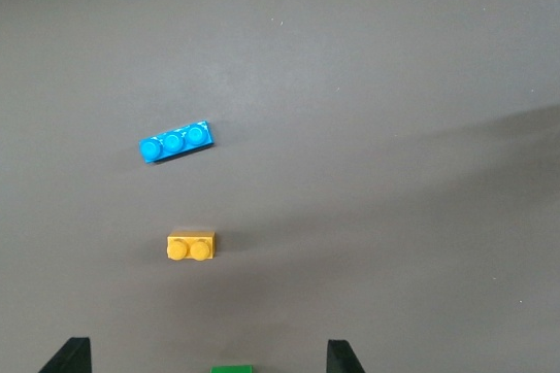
Give me the side offset to the yellow block at pixel (x=195, y=244), measured from the fingertips. Use mm. No need to be exact. left: 46 millimeters
How far away along the pointing direction is the yellow block at pixel (x=195, y=244) from the gripper fingertips in mm? No need to be exact. 378 millimeters
